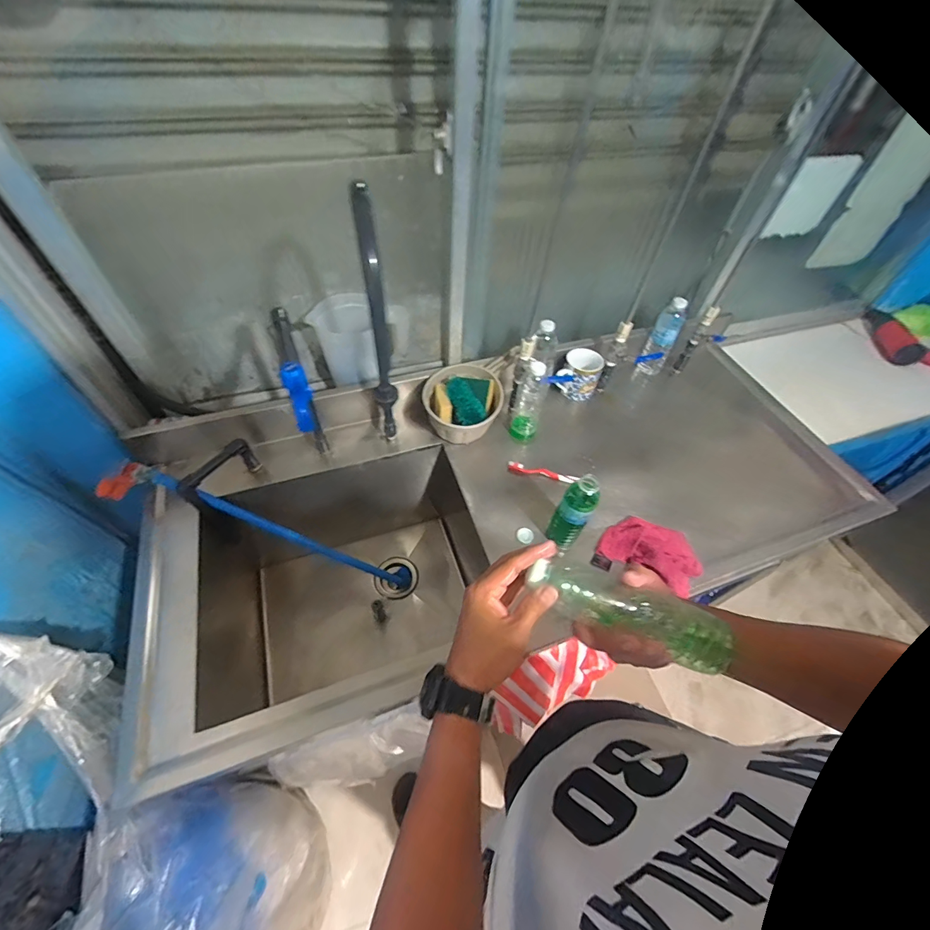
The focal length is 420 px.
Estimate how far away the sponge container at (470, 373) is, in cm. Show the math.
Edges: (421, 400), (504, 400)
Physical size ≈ 19.2 cm
Size in pixels = 504 - 421 = 83 px
Distance from the camera = focal length × physical size / size in pixels = 420 × 19.2 / 83 = 97.2 cm
